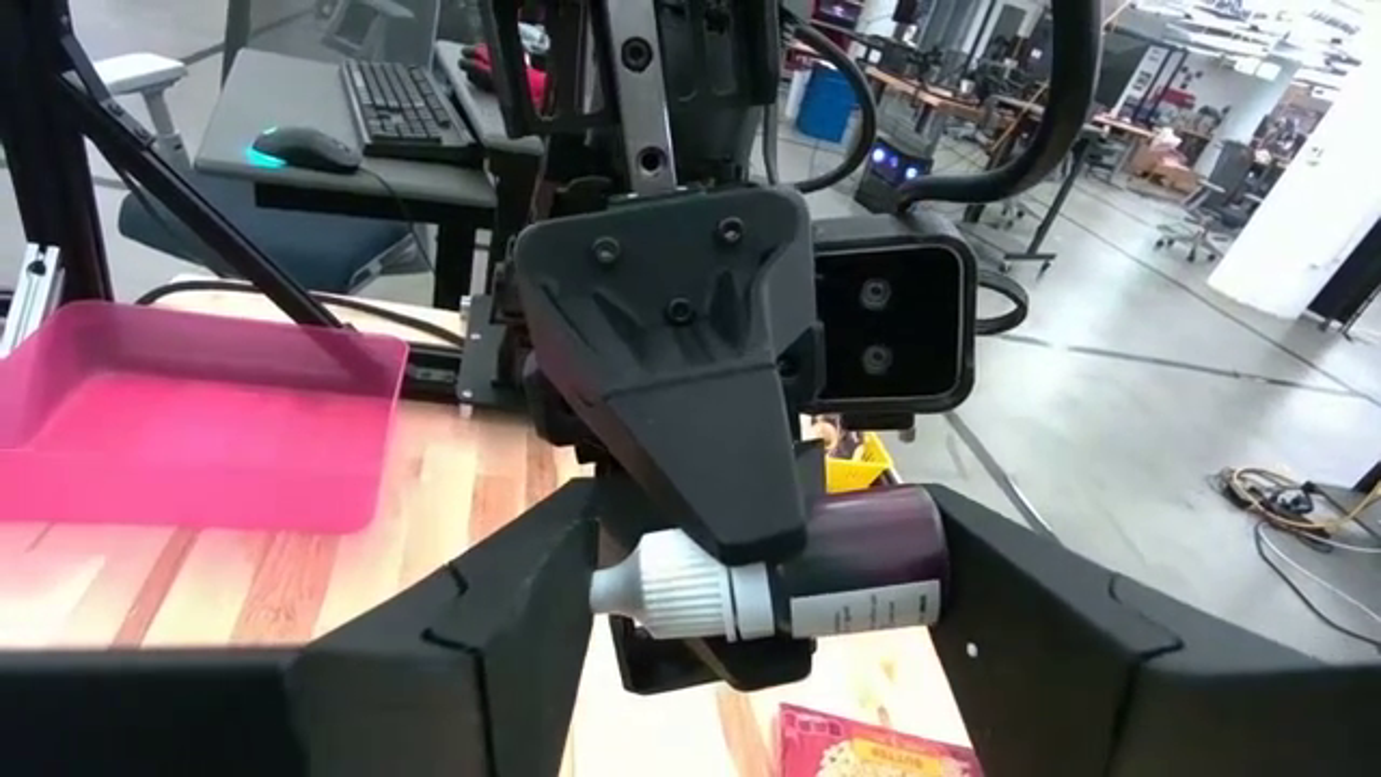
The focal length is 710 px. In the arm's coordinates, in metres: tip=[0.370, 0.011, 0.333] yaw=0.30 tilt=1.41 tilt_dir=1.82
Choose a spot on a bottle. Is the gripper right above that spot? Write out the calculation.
Bottle: at (851, 566)
Spot straight below the gripper: (761, 511)
Offset right in the picture ≈ 0.007 m
Offset up in the picture ≈ -0.020 m
Picture right, in the arm's axes = (cos(yaw), sin(yaw)) = (cos(0.30), sin(0.30)) = (0.955, 0.296)
Picture up, in the arm's axes = (-sin(yaw), cos(yaw)) = (-0.296, 0.955)
Move = offset right × picture right + offset up × picture up = 0.007 × (0.955, 0.296) + (-0.020) × (-0.296, 0.955) = (0.013, -0.017) m
Target = tip + move = (0.370, 0.011) + (0.013, -0.017) = (0.383, -0.006) m
Length of the move = √(0.013² + (-0.017)²) = 0.021 m
Lined up (within 0.02 m)? 0.021 ≥ 0.02, so no
